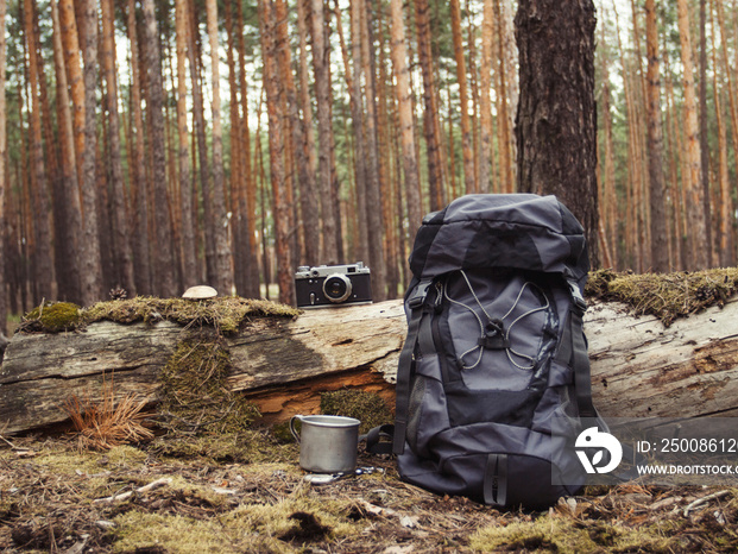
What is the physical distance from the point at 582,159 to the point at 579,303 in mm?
1953

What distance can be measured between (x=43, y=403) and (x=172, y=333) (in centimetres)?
78

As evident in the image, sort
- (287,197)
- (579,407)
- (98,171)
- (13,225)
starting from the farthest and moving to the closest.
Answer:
(13,225) > (98,171) > (287,197) > (579,407)

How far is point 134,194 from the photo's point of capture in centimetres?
1731

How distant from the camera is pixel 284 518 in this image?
2.30m

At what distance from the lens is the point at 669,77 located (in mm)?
20519

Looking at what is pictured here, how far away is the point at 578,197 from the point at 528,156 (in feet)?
1.63

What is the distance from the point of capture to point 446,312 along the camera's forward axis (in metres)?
2.93

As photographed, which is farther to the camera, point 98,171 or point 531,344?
point 98,171

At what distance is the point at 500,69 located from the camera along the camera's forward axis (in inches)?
615

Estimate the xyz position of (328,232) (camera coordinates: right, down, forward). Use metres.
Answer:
(-0.87, -0.96, 12.56)

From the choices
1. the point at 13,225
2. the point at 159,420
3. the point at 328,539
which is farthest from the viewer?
the point at 13,225

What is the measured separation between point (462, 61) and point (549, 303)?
36.4 feet

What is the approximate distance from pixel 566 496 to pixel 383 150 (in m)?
16.6

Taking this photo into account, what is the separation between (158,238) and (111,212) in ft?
13.0

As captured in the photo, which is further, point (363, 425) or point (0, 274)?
point (0, 274)

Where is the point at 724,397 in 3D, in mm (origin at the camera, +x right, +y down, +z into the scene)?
(1952, 662, 3219)

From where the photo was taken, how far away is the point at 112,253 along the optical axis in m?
16.1

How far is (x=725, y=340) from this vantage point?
10.6ft

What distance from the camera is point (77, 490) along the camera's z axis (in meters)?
2.50

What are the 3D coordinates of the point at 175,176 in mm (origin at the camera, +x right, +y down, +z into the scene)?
(-7349, -3811, 22043)

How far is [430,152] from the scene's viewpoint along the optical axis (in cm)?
1362

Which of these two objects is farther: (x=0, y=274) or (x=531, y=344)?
(x=0, y=274)
